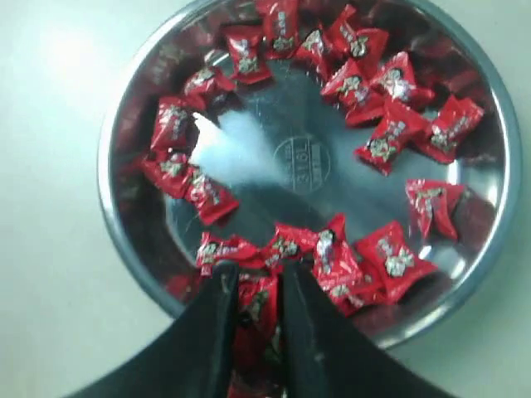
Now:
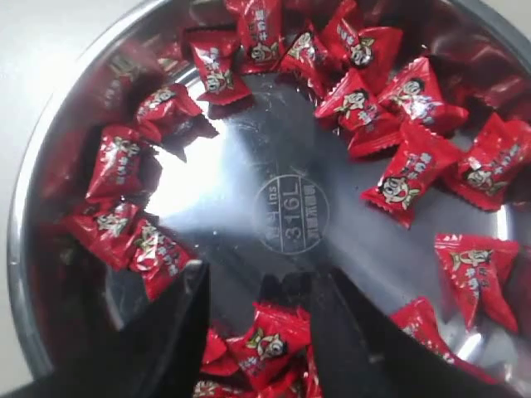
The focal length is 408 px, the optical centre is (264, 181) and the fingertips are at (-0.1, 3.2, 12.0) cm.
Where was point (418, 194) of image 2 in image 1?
[395, 151]
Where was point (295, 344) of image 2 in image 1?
[305, 247]
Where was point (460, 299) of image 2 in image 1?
[420, 220]
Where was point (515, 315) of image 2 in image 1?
[456, 229]
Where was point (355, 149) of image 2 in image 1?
[351, 119]
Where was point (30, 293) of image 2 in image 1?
[117, 212]
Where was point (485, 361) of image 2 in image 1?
[436, 259]
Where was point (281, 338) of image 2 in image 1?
[296, 243]
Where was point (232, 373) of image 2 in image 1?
[260, 267]
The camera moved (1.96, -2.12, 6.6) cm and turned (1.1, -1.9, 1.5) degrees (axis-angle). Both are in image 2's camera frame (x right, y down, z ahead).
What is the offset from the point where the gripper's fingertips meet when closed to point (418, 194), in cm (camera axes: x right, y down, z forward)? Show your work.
Match in image 1: (395, 151)
Lens distortion: small
Without the rotation = (395, 151) rotated by (-1.1, 1.9, -1.5) degrees = (409, 155)
Parallax in y = 155 - 194 = -39 px
Pixels from centre = 155 - 181 = -26 px
Depth = (focal length * move down - pixels from centre * move ahead) / parallax = (408 * (-2.12) - (-26) * 6.6) / (-39) = (-864.96 - (-171.6)) / (-39) = -693.36 / (-39) = 17.8 cm
Right of the camera = (x - centre x) * depth / focal length = (418 - 264) * 17.8 / 408 = 6.7 cm
Down from the camera = (y - centre y) * depth / focal length = (194 - 181) * 17.8 / 408 = 0.6 cm
From the fingertips = (right, down, depth) - fingertips = (6.7, 0.6, 17.8) - (-0.1, 3.2, 12.0) = (6.8, -2.6, 5.8) cm
If I closed now, would that point be between the fingertips? no
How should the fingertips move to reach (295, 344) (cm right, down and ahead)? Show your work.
Match in image 1: (305, 247)
Lens distortion: small
Without the rotation = (305, 247) rotated by (-1.1, 1.9, -1.5) degrees = (321, 254)
Parallax in y = 254 - 344 = -90 px
Pixels from centre = 254 - 181 = 73 px
Depth = (focal length * move down - pixels from centre * move ahead) / parallax = (408 * (-2.12) - 73 * 6.6) / (-90) = (-864.96 - 481.8) / (-90) = -1346.76 / (-90) = 15.0 cm
Right of the camera = (x - centre x) * depth / focal length = (295 - 264) * 15.0 / 408 = 1.1 cm
Down from the camera = (y - centre y) * depth / focal length = (344 - 181) * 15.0 / 408 = 6.0 cm
From the fingertips = (right, down, depth) - fingertips = (1.1, 6.0, 15.0) - (-0.1, 3.2, 12.0) = (1.2, 2.8, 3.0) cm
If I closed now, would that point be between the fingertips? no
